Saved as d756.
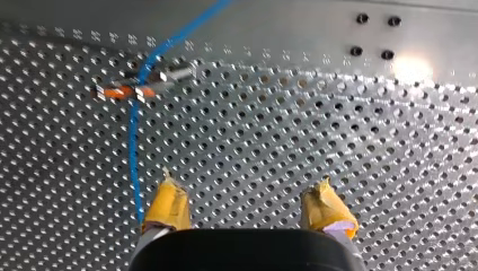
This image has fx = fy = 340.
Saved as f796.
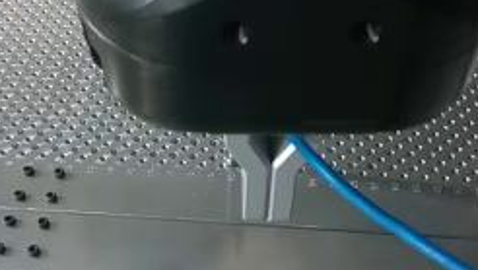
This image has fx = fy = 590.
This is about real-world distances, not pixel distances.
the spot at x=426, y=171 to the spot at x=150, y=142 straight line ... 279 mm
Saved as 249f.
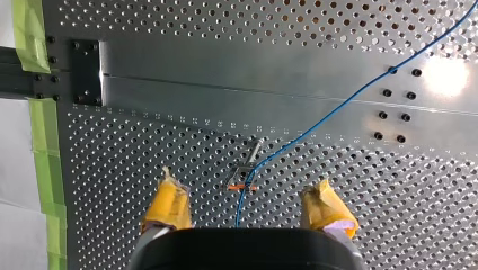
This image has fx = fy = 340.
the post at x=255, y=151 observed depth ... 472 mm
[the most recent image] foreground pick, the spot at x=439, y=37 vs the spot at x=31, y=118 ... The spot at x=439, y=37
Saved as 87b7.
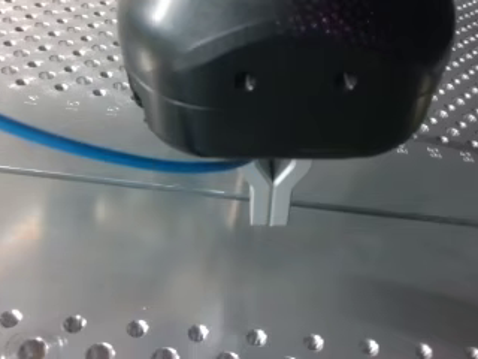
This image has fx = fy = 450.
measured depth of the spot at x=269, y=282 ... 172 mm
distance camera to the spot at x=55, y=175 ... 196 mm
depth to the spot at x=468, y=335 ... 169 mm
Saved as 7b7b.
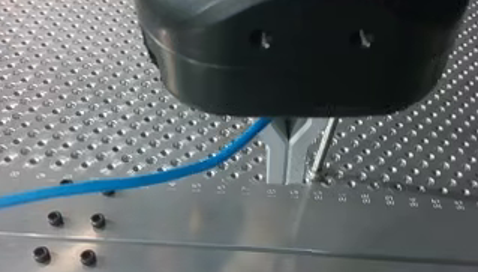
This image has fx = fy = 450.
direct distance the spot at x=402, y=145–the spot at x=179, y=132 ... 207 mm
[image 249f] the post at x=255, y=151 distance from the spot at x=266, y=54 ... 136 mm
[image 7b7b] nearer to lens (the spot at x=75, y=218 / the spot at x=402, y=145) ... The spot at x=75, y=218
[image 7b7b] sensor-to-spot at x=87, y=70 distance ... 459 mm
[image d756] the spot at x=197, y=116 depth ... 373 mm
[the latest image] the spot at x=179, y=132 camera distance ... 407 mm
